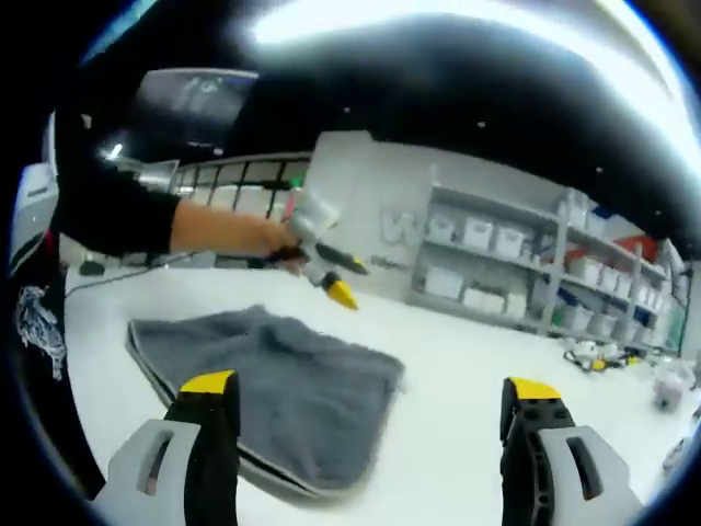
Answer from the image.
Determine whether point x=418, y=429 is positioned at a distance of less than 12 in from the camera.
yes
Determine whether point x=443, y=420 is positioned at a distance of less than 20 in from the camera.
yes
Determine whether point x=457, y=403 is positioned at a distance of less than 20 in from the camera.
yes
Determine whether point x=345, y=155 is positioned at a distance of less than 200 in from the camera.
yes
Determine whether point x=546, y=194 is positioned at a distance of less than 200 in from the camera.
yes
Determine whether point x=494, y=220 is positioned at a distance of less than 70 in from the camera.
no
